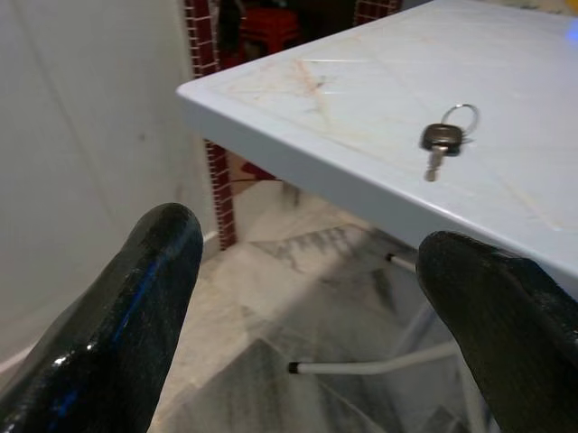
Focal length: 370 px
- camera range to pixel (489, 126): 346mm
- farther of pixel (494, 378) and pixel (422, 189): Pixel (422, 189)
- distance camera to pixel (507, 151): 313mm
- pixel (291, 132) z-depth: 333mm
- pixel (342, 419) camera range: 816mm
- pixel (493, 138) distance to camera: 329mm
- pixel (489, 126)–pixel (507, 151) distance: 43mm
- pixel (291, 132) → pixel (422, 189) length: 128mm
